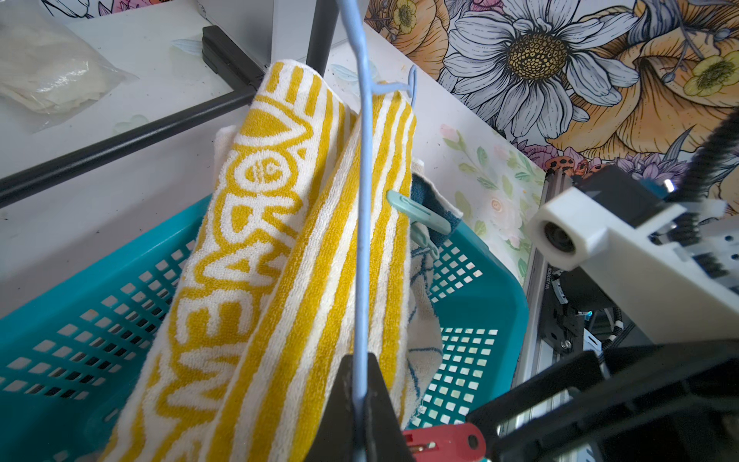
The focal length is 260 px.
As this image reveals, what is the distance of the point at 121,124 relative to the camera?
0.301 m

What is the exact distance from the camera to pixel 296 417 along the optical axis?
0.114 m

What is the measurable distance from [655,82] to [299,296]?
677 millimetres

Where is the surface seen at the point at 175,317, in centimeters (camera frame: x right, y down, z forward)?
(-10.6, 5.0, 14.7)

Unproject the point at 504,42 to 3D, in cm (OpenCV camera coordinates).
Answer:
(29.0, -34.4, 52.5)

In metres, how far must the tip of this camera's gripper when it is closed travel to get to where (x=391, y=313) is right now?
0.059

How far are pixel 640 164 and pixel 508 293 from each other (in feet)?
1.730

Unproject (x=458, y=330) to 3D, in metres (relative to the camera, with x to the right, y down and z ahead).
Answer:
(0.105, 0.108, 0.280)

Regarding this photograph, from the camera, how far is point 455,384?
0.228m

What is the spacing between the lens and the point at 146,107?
0.321m

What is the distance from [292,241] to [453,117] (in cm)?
50.2

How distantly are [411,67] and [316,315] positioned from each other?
55.4 cm

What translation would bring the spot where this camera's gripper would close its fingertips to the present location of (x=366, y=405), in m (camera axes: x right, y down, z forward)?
(0.001, -0.004, -0.025)

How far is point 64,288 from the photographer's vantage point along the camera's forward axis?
14.2cm

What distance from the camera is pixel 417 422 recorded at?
0.730 feet

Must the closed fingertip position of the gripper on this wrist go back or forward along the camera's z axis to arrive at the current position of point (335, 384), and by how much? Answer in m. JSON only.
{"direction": "back", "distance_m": 0.017}

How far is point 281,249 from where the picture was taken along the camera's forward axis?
167 millimetres

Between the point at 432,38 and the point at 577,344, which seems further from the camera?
the point at 432,38

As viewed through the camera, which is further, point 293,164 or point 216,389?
point 293,164

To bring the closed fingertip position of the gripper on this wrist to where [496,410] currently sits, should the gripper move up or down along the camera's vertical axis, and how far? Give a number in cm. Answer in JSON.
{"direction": "down", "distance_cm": 3.9}

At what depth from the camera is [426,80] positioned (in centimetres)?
57.7

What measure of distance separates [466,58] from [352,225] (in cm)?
58.8

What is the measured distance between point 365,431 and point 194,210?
0.175 m

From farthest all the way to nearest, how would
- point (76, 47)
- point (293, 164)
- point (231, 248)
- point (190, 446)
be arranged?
point (76, 47) → point (293, 164) → point (231, 248) → point (190, 446)

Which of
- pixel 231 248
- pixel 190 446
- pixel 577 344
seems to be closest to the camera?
pixel 190 446

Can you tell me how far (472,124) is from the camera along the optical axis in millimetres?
564
